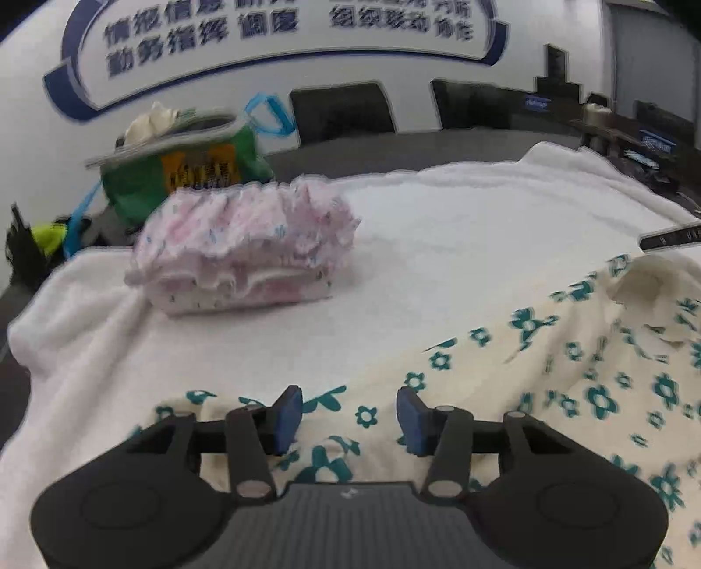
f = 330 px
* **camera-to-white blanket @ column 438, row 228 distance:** 32.3cm
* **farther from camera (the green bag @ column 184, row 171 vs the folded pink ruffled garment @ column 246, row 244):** the green bag
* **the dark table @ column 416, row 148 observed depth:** 65.8cm
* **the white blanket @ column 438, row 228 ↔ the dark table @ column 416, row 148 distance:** 44.7cm
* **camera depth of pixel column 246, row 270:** 21.2cm
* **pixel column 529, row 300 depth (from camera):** 22.6cm
